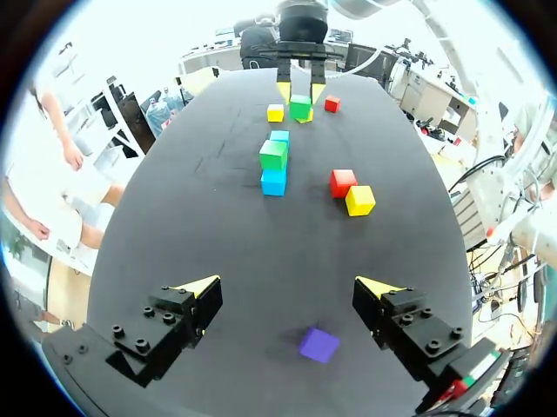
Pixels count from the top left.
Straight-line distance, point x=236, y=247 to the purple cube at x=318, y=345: 15.1 cm.
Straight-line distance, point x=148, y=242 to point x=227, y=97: 45.5 cm.
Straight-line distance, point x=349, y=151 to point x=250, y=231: 22.8 cm.
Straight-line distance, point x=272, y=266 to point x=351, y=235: 10.8 cm.
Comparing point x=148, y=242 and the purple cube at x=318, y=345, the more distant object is point x=148, y=242.
